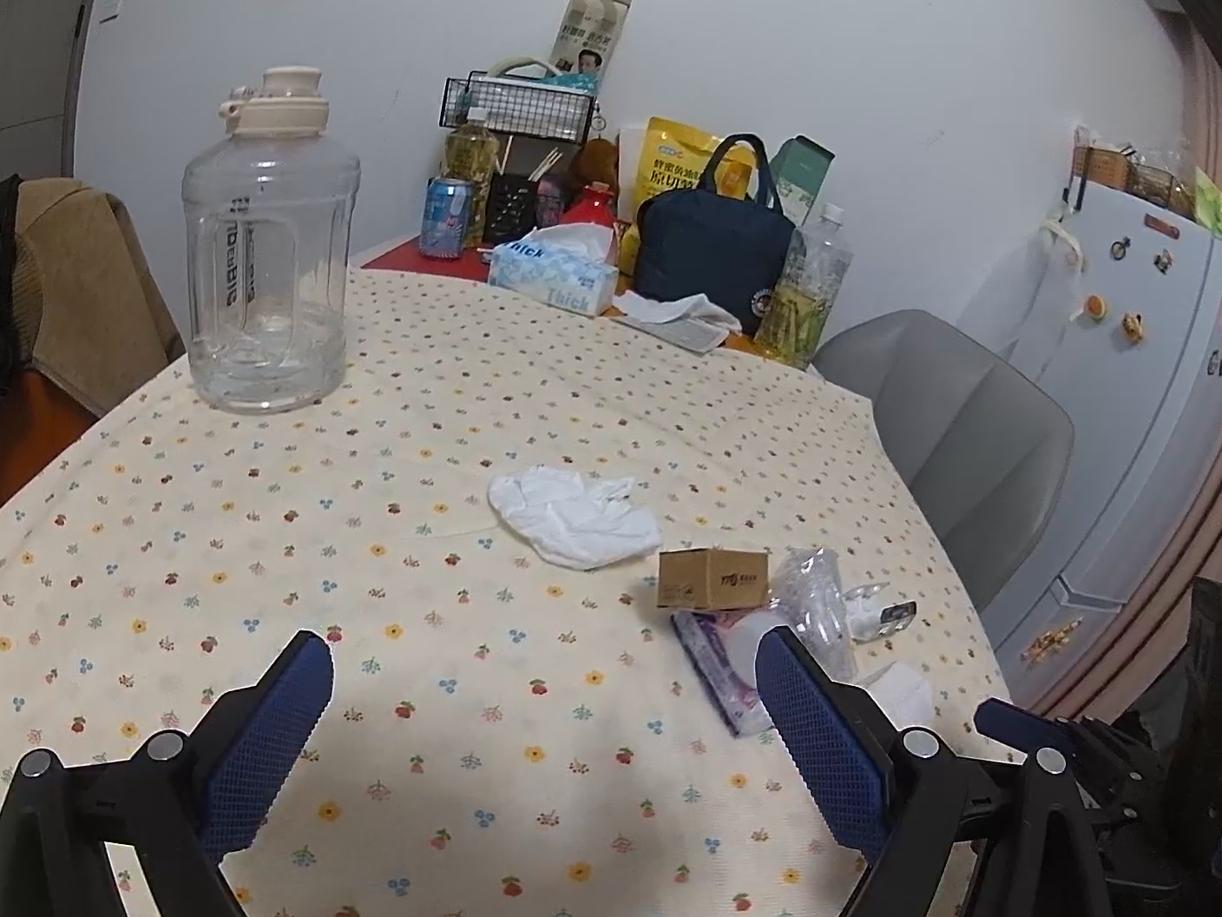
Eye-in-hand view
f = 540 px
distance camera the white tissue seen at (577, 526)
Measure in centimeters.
approx. 27.3 centimeters
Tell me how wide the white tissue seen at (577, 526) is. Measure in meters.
approx. 0.088 meters
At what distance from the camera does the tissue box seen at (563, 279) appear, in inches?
approx. 22.5 inches
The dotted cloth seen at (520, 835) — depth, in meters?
approx. 0.159 meters
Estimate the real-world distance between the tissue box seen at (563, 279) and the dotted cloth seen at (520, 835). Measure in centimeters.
approx. 54.5 centimeters
